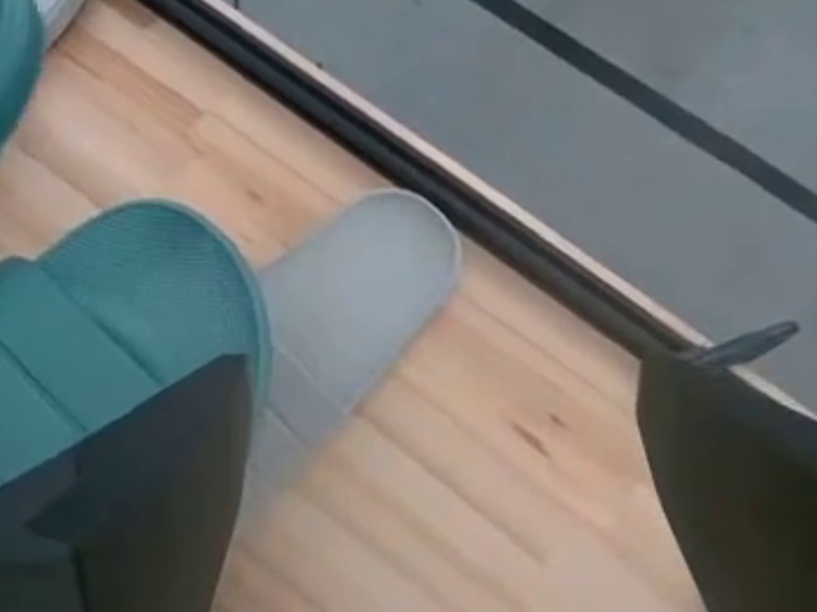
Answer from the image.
Imagine showing someone this image flipped left-to-right; which object would they see farther left, the teal slide located at <1, 375> or the grey slide located at <361, 282>?
the grey slide
Would a stick that only spans the distance from the camera to the teal slide located at <1, 375> be long enough to touch the grey slide located at <361, 282> from the camera?
no
If a depth image from this camera shows near things brighter, would the teal slide located at <1, 375> appear brighter than the grey slide located at <361, 282>?
yes
If you cut out the teal slide located at <1, 375> and the grey slide located at <361, 282> and pasted them in a row reversing their left-to-right order, which would be leftmost, the teal slide located at <1, 375> or the grey slide located at <361, 282>?
the grey slide
